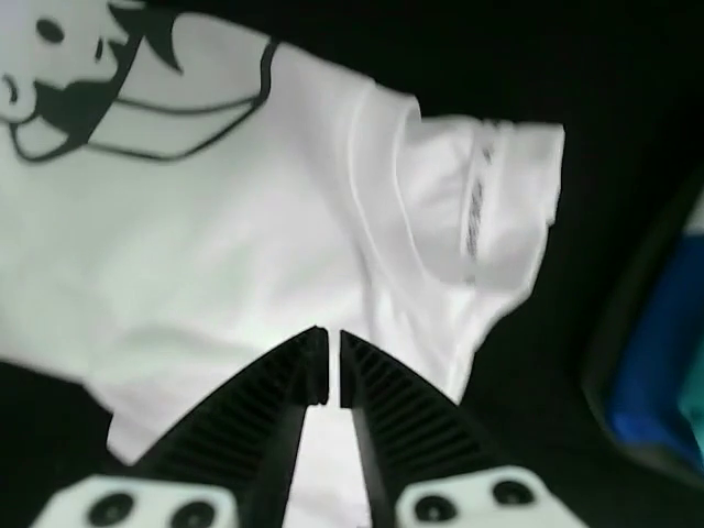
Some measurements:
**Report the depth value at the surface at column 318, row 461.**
0.222 metres

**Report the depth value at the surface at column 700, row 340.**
0.185 metres

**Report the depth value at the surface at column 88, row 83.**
0.218 metres

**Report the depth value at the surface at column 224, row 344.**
0.218 metres

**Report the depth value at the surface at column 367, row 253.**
0.219 metres

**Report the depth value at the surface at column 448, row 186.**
0.220 metres

